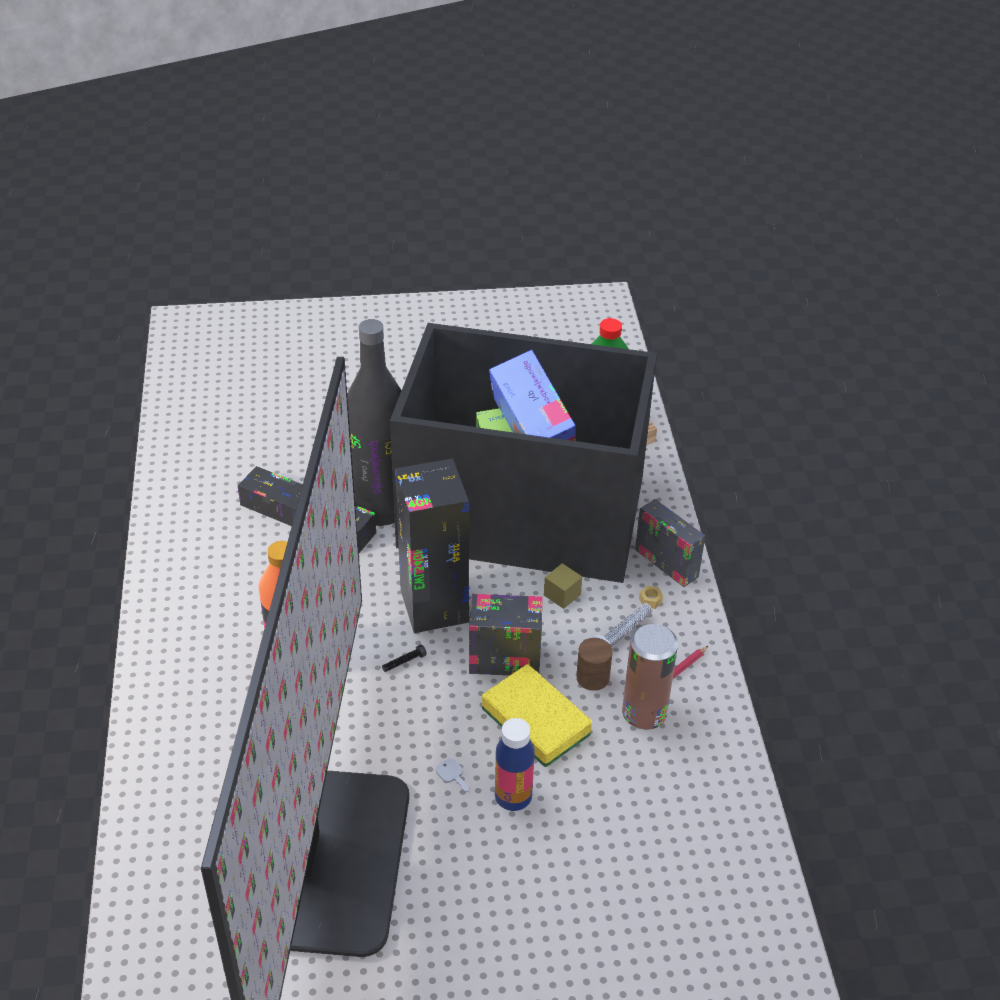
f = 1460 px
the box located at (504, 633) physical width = 0.08 metres
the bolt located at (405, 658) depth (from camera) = 1.76 metres
